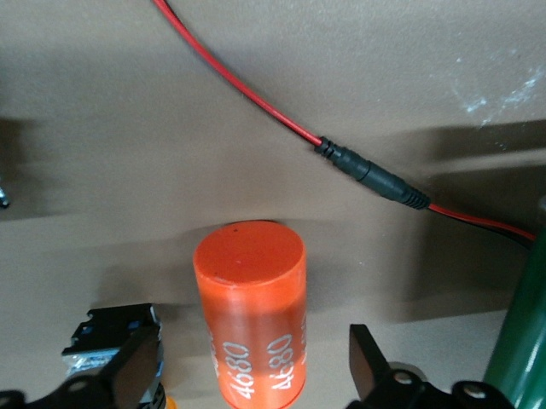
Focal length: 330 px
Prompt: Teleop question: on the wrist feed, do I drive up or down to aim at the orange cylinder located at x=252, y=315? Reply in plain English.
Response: Up from the camera's view.

